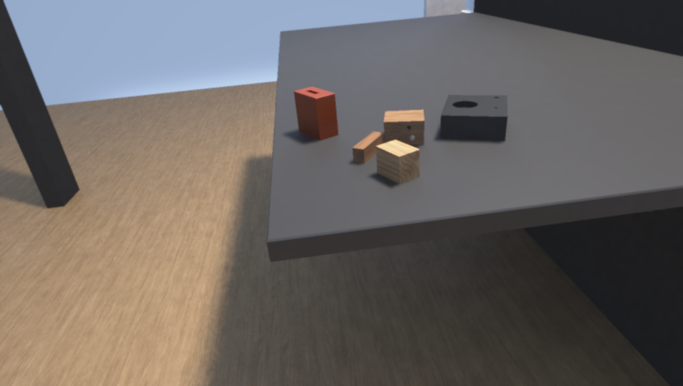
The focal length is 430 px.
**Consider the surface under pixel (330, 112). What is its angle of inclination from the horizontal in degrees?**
90°.

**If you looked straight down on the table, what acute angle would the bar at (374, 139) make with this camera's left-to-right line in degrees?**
62°.

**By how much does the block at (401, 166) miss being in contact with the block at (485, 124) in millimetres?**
123 mm.

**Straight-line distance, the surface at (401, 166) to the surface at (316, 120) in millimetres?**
219 mm.

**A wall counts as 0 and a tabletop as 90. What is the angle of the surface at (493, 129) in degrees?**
0°.

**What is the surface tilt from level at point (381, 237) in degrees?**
90°.

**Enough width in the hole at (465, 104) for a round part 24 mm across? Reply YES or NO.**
YES.

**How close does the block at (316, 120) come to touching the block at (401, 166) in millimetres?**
166 mm.

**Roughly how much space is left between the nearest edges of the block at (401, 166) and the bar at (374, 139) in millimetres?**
37 mm.

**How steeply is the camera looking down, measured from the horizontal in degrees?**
27°.

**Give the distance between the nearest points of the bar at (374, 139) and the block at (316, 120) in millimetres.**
81 mm.

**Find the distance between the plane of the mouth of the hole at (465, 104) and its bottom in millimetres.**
11 mm.

